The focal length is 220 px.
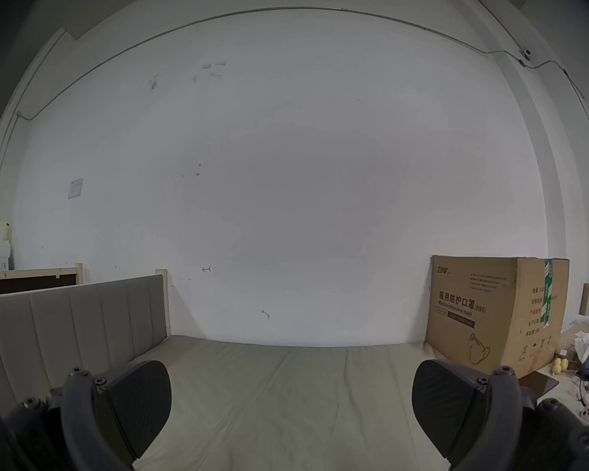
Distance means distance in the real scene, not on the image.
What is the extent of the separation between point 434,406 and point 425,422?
1.1 centimetres

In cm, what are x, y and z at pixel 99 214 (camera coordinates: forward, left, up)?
(118.0, 141.2, 19.0)

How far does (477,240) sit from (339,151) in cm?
104.2

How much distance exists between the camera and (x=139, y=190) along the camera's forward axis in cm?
118.2

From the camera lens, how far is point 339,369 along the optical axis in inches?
31.07

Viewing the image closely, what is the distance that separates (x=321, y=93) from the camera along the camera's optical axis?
3.935ft

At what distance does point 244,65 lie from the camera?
4.082ft

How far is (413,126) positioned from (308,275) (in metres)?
1.139

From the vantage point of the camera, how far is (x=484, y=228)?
43.14 inches

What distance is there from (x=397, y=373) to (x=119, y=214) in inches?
71.57

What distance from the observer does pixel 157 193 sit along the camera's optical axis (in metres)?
1.176

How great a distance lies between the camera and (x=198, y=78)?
1.250m

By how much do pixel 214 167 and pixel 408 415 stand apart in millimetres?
1427

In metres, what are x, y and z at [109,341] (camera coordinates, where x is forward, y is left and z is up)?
(0.593, 0.742, -0.405)

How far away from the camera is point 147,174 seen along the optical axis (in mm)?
1191

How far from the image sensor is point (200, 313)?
3.622ft

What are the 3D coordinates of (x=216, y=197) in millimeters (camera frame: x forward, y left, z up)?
(1159, 432, 217)

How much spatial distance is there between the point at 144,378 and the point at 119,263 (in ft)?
5.075

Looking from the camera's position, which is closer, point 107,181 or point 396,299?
point 396,299
